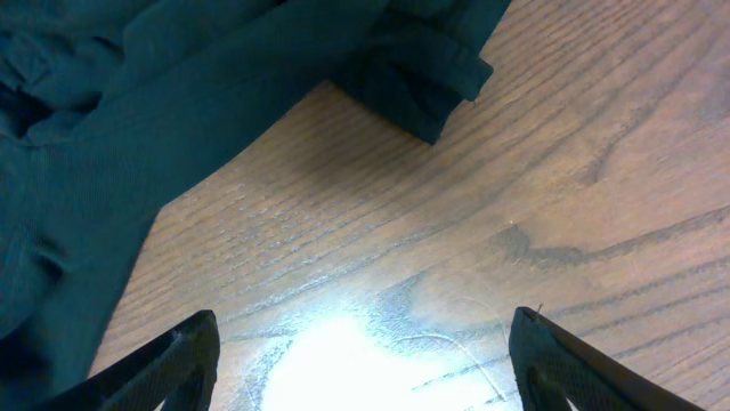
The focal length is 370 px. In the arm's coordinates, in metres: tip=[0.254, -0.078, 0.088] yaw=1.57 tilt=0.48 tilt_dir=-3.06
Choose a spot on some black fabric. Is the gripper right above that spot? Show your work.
Black fabric: pixel (148, 83)
Spot straight below the gripper: (370, 278)
Error right in the image ≈ -0.121 m
Error up in the image ≈ 0.104 m
Image right, in the arm's axes = (cos(yaw), sin(yaw)) = (cos(1.57), sin(1.57)) = (0.001, 1.000)
Image up, in the arm's axes = (-sin(yaw), cos(yaw)) = (-1.000, 0.001)
Move = error right × image right + error up × image up = -0.121 × (0.001, 1.000) + 0.104 × (-1.000, 0.001) = (-0.104, -0.121) m
Target = tip + move = (0.254, -0.078) + (-0.104, -0.121) = (0.150, -0.199) m
Distance to move = √((-0.104)² + (-0.121)²) = 0.160 m
Lined up (within 0.02 m)? 0.160 ≥ 0.02, so no
